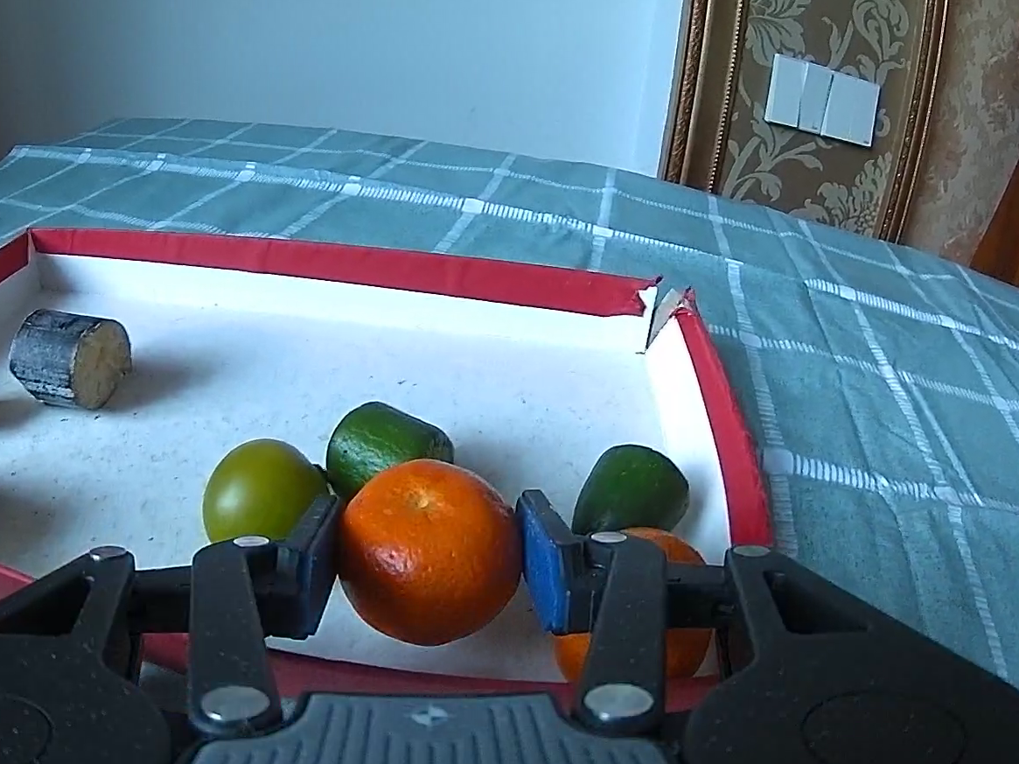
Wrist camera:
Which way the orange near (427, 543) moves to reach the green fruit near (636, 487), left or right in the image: right.
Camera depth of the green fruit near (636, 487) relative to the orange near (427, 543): farther.
